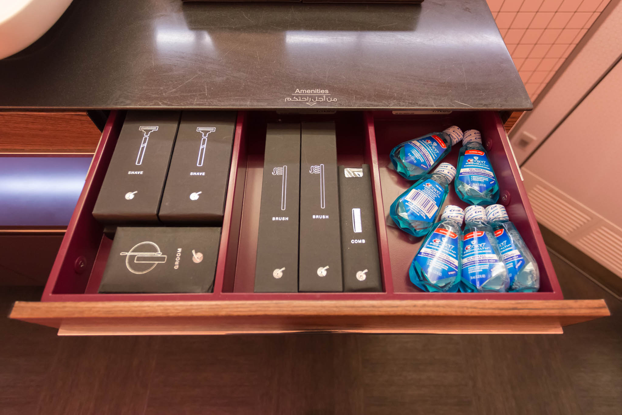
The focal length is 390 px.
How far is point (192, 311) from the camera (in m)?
0.344
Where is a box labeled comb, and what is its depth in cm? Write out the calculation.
Location: (359, 230)
Edge pixels: (353, 168), (364, 290)
Size in the image = √((364 - 353)² + (290 - 168)²) = 122 px
Actual size ≈ 12.9 cm
Distance = focal length × actual size / size in the image = 390 × 12.9 / 122 = 41.2 cm
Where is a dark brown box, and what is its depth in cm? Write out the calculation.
Location: (319, 210)
Edge pixels: (318, 123), (320, 291)
Size in the image = √((320 - 318)² + (291 - 123)²) = 168 px
Actual size ≈ 17.7 cm
Distance = focal length × actual size / size in the image = 390 × 17.7 / 168 = 41.1 cm
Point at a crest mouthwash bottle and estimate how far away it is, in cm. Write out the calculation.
Location: (440, 254)
Edge pixels: (429, 291), (455, 206)
Size in the image = √((455 - 429)² + (291 - 206)²) = 89 px
Actual size ≈ 9.4 cm
Distance = focal length × actual size / size in the image = 390 × 9.4 / 89 = 41.2 cm
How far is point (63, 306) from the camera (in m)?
0.341
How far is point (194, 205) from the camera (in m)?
0.400
